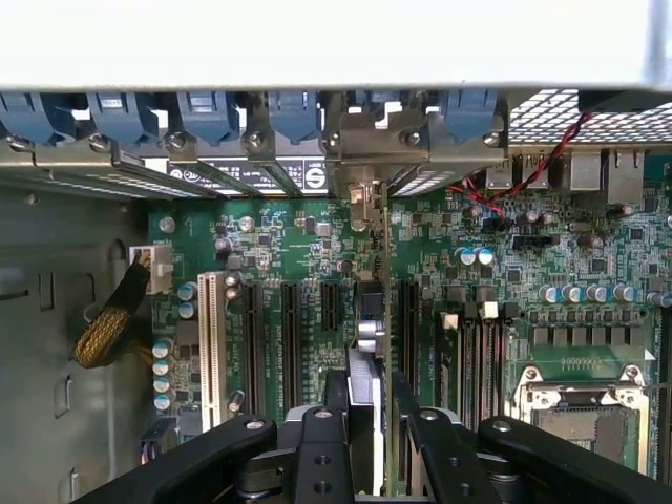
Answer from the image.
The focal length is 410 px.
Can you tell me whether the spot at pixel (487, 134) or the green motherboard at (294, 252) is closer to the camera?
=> The spot at pixel (487, 134).
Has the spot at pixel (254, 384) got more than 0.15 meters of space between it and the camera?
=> Yes.
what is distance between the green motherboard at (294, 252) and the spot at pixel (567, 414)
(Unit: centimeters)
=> About 17.1 centimeters.
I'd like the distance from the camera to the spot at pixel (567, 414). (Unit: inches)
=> About 8.7 inches.
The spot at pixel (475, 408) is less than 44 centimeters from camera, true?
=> Yes.
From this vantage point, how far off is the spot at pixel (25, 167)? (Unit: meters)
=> About 0.108 meters.
